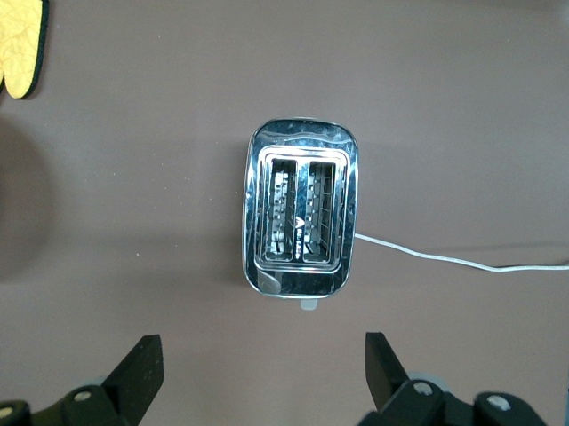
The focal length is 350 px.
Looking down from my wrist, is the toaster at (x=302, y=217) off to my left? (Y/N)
N

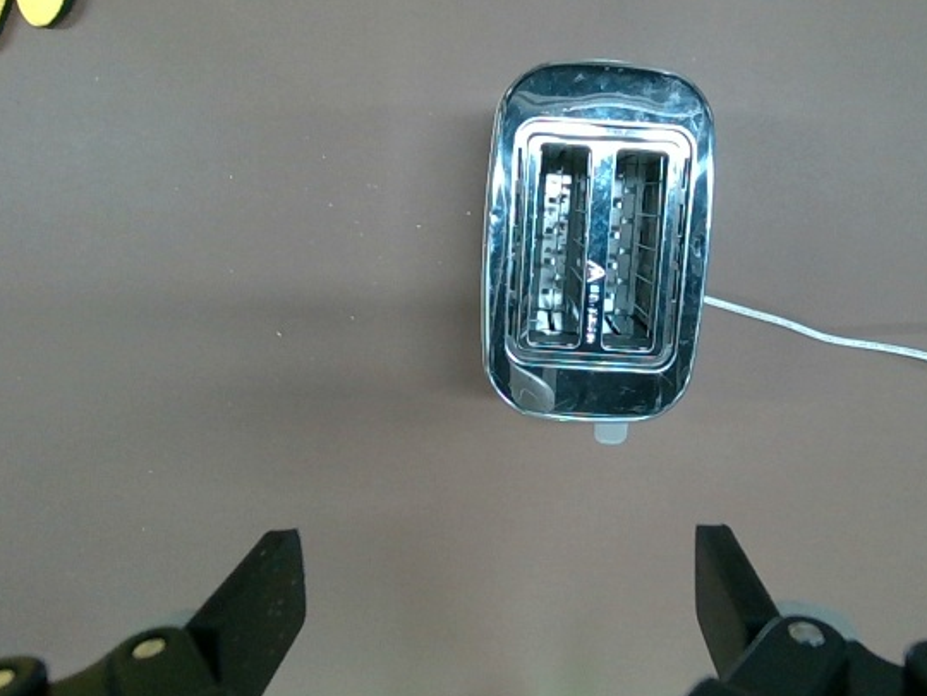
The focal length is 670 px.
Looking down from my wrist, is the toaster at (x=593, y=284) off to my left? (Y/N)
N

